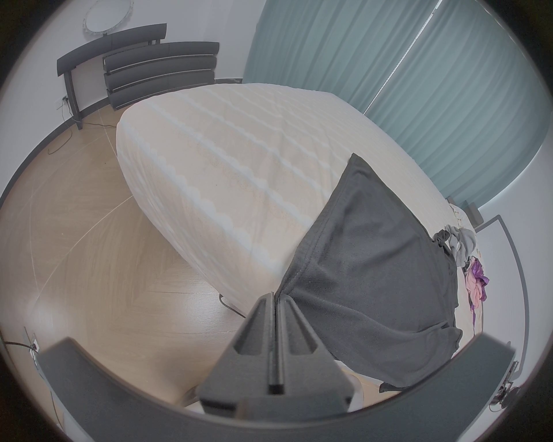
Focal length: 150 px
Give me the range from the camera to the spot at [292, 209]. 20.4 cm
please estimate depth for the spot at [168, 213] 21.9 cm
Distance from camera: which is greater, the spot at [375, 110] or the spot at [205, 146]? the spot at [375, 110]
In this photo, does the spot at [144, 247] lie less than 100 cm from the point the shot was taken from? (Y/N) Y
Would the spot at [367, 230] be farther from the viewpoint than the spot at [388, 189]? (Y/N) N
